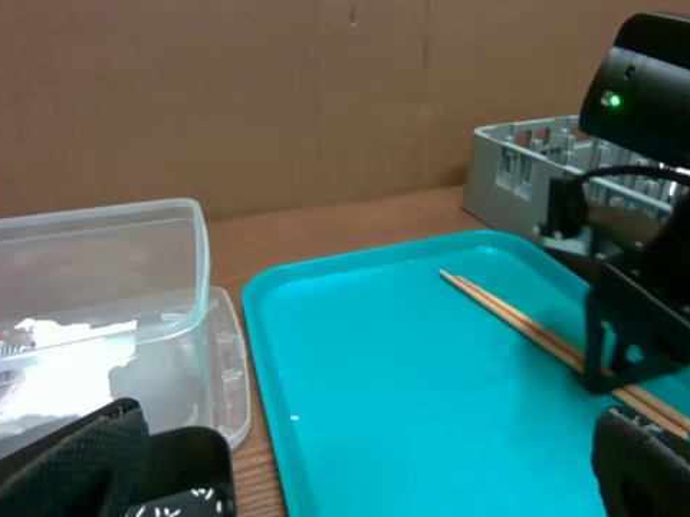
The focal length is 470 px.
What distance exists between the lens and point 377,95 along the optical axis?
1.940ft

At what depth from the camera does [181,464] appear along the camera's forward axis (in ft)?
0.86

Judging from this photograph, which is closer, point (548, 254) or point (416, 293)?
point (416, 293)

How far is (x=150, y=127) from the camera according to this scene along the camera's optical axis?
0.54 metres

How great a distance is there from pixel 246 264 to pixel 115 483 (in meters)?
0.42

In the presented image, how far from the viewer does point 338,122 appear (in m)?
0.59

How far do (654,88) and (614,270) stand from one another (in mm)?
101

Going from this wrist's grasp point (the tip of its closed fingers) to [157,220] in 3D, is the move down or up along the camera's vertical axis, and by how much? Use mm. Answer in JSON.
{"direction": "up", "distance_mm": 64}

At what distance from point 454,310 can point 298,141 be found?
0.30 m

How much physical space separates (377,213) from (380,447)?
364 mm

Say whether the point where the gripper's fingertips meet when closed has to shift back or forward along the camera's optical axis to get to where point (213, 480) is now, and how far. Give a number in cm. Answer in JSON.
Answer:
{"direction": "forward", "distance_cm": 17.4}

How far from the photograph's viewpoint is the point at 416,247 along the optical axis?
0.49 metres

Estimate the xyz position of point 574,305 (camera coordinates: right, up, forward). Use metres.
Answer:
(0.208, -0.042, 0.410)

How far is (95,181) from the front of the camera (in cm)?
54.9

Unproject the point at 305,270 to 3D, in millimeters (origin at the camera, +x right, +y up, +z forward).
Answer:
(-38, -12, 464)

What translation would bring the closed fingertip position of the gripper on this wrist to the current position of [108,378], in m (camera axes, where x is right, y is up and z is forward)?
(-0.130, -0.030, 0.160)

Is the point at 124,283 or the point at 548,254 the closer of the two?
the point at 124,283

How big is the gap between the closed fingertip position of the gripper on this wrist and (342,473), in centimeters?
20.5

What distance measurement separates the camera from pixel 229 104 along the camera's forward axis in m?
0.55

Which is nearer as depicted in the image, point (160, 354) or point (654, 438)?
point (654, 438)

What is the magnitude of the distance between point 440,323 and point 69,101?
0.45 metres

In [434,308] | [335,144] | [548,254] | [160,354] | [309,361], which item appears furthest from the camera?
[335,144]

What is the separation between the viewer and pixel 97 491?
8.3 centimetres

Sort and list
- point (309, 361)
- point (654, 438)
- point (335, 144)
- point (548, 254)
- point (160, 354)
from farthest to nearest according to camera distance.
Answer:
point (335, 144) > point (548, 254) > point (309, 361) > point (160, 354) > point (654, 438)

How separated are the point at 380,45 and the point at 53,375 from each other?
487 millimetres

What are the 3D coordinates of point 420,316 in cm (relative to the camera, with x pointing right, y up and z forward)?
(6.7, -5.1, 40.8)

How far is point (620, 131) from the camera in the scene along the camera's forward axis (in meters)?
0.25
